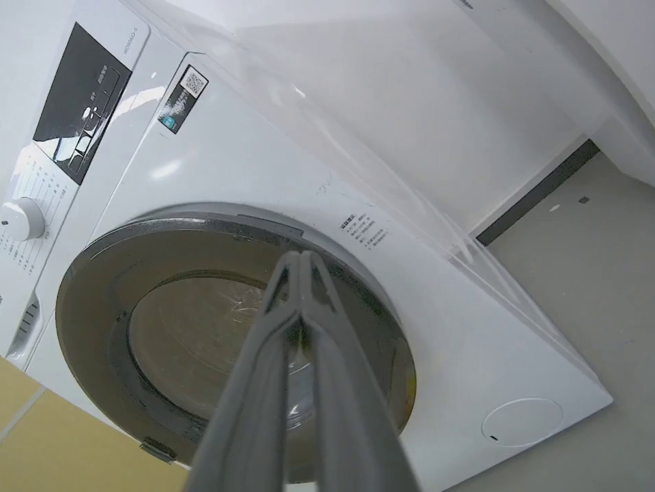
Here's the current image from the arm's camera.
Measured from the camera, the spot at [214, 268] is 38.0 cm away.
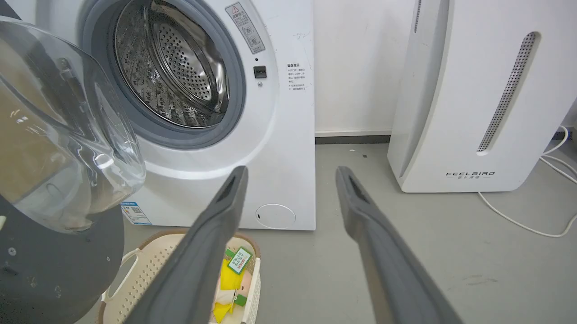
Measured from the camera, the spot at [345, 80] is 88.6 cm away.
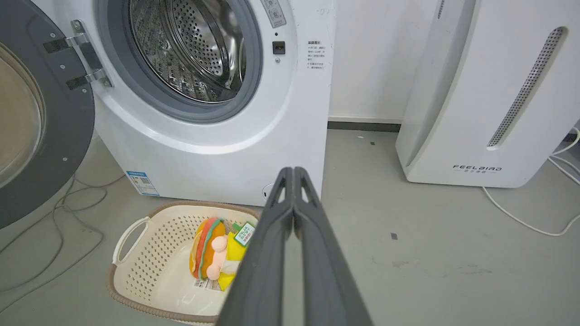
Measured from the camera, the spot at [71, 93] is 43.8 cm away.
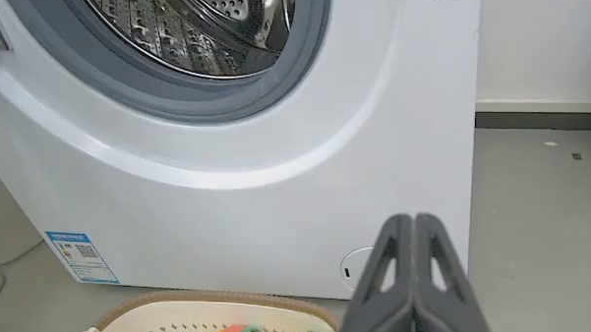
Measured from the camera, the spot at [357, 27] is 45.5 cm away.
